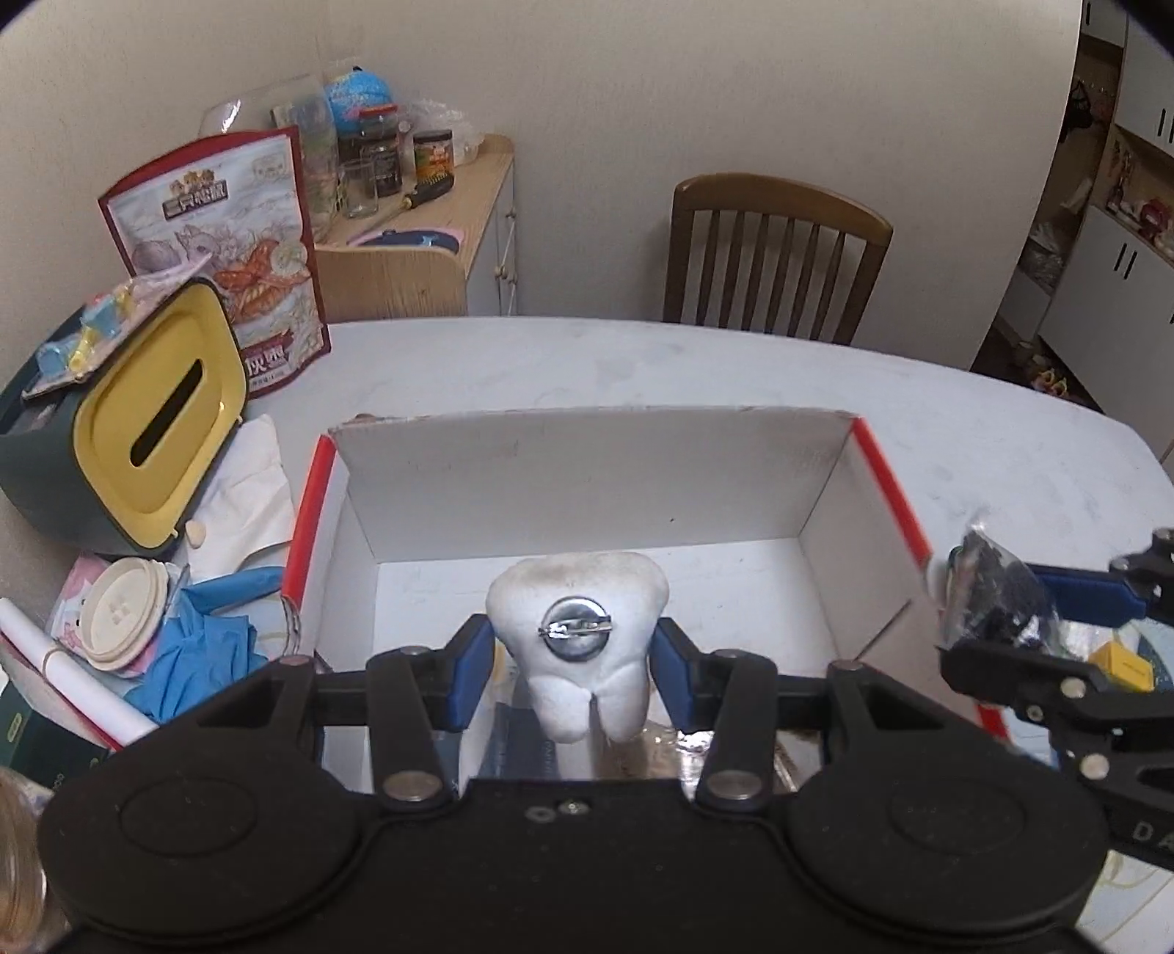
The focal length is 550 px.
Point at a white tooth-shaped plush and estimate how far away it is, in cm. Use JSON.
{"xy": [580, 632], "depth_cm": 13.8}
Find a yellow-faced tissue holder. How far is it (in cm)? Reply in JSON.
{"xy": [140, 434], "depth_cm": 26.3}
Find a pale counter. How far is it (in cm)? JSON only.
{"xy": [991, 441], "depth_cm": 42.9}
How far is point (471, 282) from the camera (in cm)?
53.5
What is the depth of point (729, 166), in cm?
90.4
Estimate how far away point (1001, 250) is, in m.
0.95
